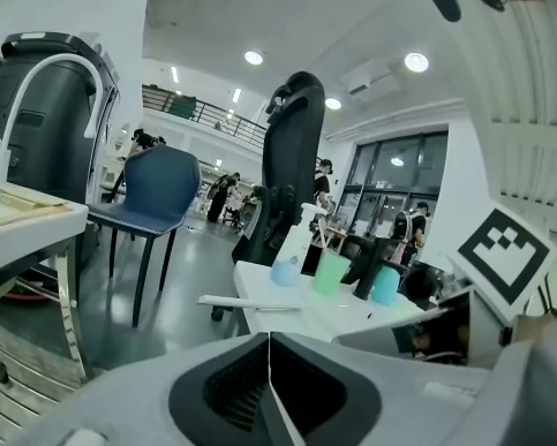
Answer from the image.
| the spot at x=220, y=203 depth from viewpoint | 4308 mm. |
| distance from camera to the spot at x=217, y=236 | 2780 mm. |
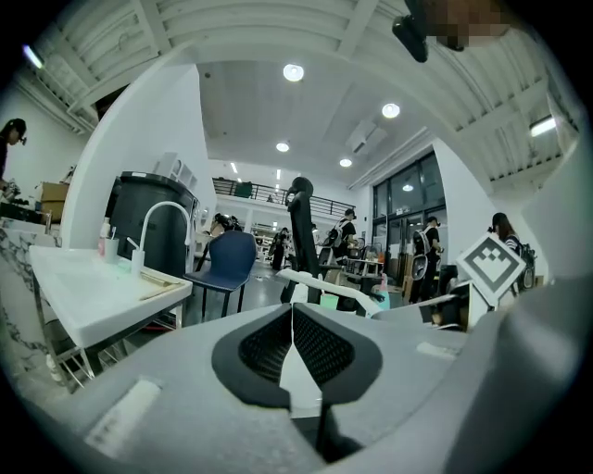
| the spot at x=174, y=303 depth from viewpoint | 387 mm. |
| distance from camera to the spot at x=251, y=178 | 5981 mm. |
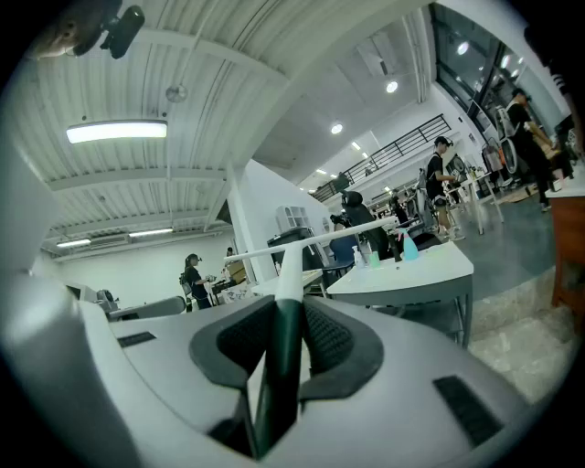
| the spot at x=182, y=218 depth from viewpoint | 3107 mm. |
| distance from camera to the spot at x=175, y=220 | 3062 mm. |
